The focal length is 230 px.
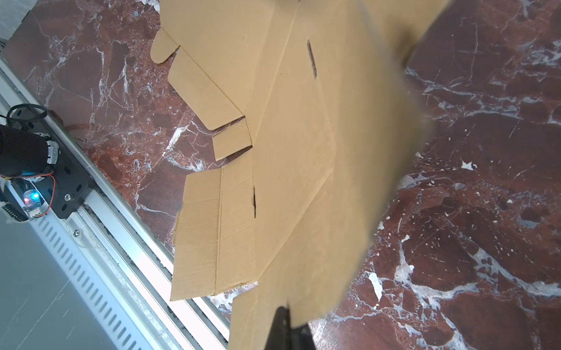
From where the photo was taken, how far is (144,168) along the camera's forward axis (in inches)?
13.39

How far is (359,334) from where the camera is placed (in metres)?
0.246

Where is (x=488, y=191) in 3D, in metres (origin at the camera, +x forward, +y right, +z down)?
(0.239, 0.224, 0.016)

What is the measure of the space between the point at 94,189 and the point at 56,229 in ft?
0.266

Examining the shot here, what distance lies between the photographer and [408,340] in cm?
23.5

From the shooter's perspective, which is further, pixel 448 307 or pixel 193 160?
pixel 193 160

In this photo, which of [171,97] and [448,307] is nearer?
[448,307]

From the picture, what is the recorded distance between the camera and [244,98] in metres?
0.286

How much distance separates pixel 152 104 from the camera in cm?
35.3

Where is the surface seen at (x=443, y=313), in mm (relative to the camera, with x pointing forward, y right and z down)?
(232, 173, 136)

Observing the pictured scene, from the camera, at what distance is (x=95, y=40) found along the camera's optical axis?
1.300ft

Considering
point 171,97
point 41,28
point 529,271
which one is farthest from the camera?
point 41,28

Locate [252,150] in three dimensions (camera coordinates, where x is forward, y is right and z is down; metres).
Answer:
(0.275, -0.033, -0.027)

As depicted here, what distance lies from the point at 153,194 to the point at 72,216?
136 mm

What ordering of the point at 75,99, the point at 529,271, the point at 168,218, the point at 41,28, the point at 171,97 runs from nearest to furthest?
the point at 529,271
the point at 168,218
the point at 171,97
the point at 75,99
the point at 41,28

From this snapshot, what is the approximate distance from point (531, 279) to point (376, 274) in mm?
149

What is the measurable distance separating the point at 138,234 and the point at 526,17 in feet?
1.764

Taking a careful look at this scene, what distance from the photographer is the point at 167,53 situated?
14.02 inches

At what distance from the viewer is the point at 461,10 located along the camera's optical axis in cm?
27.3

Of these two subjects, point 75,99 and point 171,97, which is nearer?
point 171,97

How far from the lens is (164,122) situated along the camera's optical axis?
0.343 meters

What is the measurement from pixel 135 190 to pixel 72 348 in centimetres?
22.0

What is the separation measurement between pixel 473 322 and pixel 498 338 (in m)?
0.025
